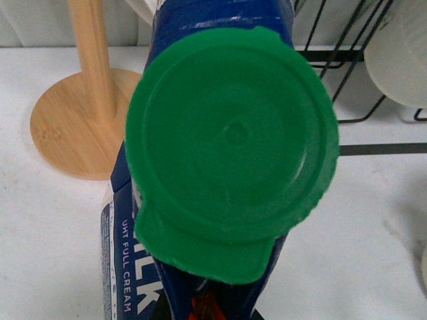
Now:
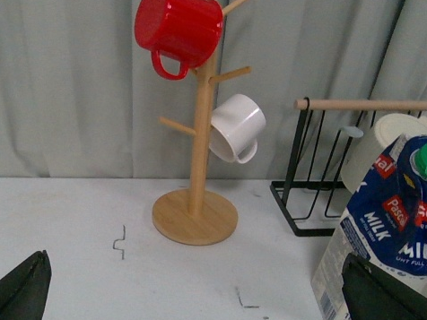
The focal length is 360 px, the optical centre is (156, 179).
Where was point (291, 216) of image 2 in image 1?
hidden
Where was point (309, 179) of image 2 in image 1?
[310, 46]
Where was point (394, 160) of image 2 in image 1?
out of view
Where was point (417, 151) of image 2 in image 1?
out of view
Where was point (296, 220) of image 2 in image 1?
hidden
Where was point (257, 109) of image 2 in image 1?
out of view
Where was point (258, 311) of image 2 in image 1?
hidden
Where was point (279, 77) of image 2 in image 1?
out of view
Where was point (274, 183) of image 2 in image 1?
hidden
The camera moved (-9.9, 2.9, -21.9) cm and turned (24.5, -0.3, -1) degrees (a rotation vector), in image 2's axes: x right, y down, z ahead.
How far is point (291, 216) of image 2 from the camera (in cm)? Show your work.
Match in image 1: hidden, so can't triangulate
Depth ≈ 52.1 cm
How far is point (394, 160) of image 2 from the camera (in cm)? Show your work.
Match in image 1: out of view, so can't triangulate
Depth ≈ 31.4 cm
